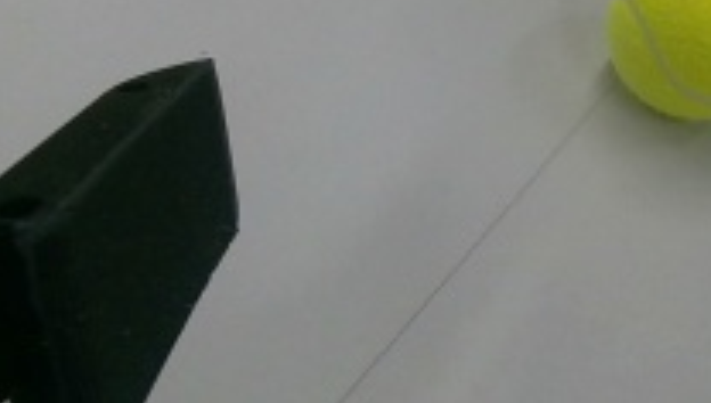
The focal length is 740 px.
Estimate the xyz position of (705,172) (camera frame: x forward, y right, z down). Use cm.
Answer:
(24.9, 12.5, -1.0)

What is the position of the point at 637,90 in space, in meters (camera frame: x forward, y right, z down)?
(0.245, 0.098, -0.039)

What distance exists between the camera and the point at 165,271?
8.9cm

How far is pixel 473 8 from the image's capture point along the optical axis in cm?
29.2

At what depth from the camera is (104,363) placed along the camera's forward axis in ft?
0.254

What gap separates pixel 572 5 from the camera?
0.294 metres

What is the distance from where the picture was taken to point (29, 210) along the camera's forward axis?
0.242 ft

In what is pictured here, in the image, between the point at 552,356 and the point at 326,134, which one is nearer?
the point at 552,356

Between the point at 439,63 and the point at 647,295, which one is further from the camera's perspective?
the point at 439,63

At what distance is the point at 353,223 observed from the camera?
0.239 metres

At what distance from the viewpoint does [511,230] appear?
23.7 centimetres

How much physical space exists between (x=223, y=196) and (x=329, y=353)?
123 millimetres

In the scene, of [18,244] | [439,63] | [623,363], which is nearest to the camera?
[18,244]

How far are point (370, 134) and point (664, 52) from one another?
0.102 metres

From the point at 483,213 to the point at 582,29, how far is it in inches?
3.93

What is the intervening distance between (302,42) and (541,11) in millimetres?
96

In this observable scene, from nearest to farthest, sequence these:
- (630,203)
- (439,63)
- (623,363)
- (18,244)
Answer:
1. (18,244)
2. (623,363)
3. (630,203)
4. (439,63)

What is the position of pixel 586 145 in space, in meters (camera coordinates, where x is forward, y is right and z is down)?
(0.255, 0.082, -0.020)

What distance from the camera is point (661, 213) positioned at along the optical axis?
9.44 inches

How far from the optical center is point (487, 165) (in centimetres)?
25.0

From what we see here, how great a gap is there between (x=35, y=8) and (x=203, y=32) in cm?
5.9

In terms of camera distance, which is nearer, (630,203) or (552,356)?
(552,356)

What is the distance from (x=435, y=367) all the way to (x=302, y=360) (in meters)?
0.037
